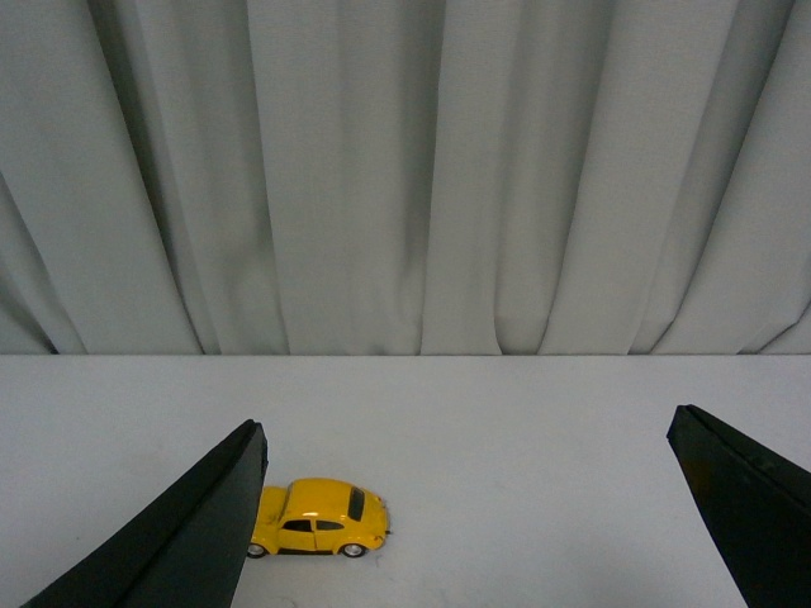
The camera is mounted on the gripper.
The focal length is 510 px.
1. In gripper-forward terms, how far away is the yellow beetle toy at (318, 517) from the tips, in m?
0.148 meters
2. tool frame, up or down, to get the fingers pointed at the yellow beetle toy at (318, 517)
down
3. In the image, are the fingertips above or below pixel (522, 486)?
above
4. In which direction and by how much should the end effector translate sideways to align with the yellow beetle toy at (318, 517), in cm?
left: 6.7 centimeters
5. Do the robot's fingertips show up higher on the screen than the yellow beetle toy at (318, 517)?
yes
